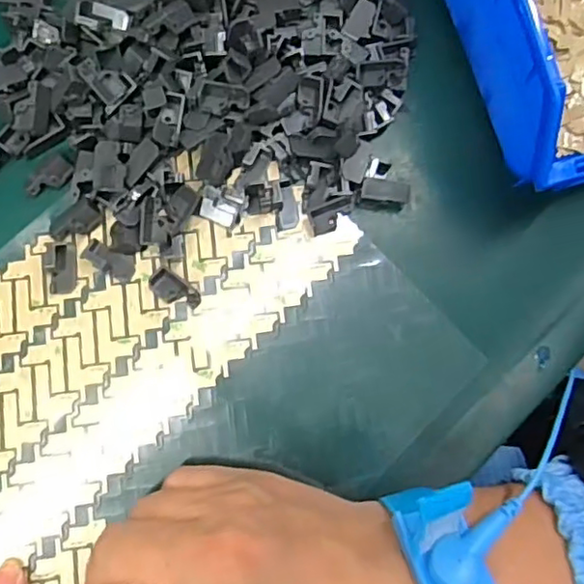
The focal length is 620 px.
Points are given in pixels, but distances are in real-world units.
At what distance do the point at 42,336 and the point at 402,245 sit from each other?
0.163m

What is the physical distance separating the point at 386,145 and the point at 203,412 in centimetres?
14.8

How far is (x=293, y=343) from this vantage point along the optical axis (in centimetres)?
27.1

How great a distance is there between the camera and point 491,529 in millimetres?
216

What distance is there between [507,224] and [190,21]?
0.172 meters

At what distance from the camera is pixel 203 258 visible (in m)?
0.272

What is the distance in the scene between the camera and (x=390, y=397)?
0.273 m

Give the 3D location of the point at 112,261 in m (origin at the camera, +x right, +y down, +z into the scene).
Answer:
(-0.078, -0.015, 0.266)

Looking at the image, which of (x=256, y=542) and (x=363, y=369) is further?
(x=363, y=369)

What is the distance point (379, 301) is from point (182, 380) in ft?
0.303

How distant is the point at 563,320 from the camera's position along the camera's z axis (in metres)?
0.279

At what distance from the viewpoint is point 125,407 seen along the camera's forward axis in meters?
0.263

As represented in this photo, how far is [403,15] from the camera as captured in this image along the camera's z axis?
286mm

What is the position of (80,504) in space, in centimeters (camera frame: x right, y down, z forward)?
(-8.6, 8.5, 25.7)

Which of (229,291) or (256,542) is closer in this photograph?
(256,542)

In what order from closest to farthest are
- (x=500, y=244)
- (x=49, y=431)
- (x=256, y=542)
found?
(x=256, y=542), (x=49, y=431), (x=500, y=244)

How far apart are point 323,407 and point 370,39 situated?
0.560 ft

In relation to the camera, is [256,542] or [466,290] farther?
[466,290]

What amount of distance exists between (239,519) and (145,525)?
0.036m

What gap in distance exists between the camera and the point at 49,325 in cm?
26.3

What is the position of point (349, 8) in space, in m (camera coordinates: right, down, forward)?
(0.028, -0.136, 0.282)

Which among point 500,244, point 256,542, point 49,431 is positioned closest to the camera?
point 256,542

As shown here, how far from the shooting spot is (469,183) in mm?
289
